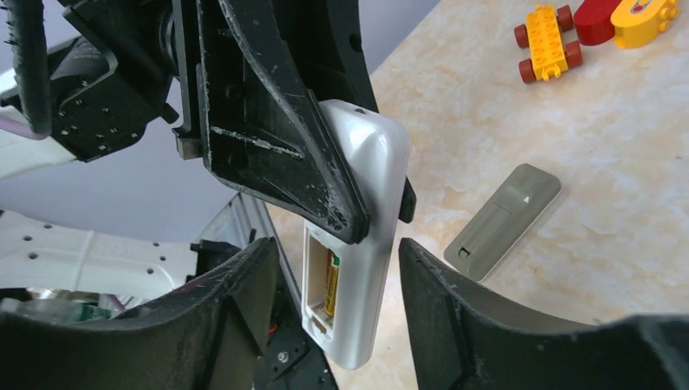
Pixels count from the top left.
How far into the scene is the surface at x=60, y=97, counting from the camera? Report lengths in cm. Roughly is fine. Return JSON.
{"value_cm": 21}
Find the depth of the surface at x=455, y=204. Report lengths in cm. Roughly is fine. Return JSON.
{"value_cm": 41}
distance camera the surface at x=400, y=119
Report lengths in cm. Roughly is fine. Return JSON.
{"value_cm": 54}
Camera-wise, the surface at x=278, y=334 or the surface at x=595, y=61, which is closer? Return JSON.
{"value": "surface at x=595, y=61"}
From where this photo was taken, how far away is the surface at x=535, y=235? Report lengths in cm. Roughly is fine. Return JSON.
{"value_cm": 34}
